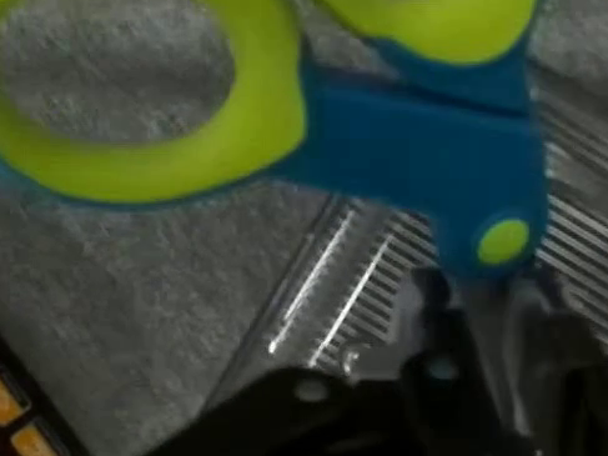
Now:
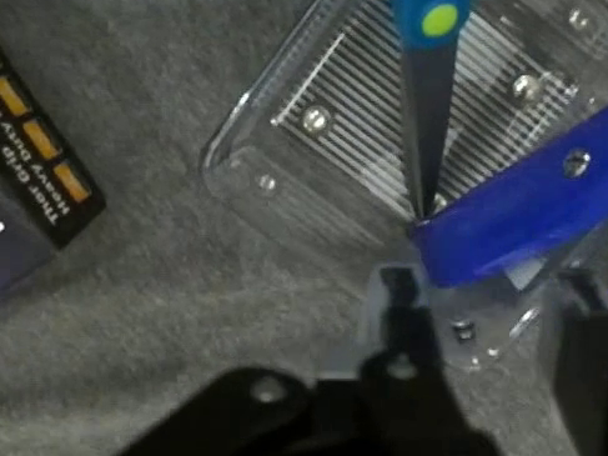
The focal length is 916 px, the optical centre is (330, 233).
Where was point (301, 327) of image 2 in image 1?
out of view
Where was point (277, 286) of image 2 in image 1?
out of view
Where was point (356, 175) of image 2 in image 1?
hidden
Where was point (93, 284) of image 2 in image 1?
out of view
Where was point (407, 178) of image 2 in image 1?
hidden
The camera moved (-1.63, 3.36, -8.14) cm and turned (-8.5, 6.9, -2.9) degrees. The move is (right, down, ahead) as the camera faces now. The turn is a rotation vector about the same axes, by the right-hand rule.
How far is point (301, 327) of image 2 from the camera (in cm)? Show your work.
Same point in image 1: out of view, so can't triangulate
Depth by eye ≈ 33.9 cm
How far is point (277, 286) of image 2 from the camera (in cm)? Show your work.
Same point in image 1: out of view, so can't triangulate
Depth by eye ≈ 33.5 cm
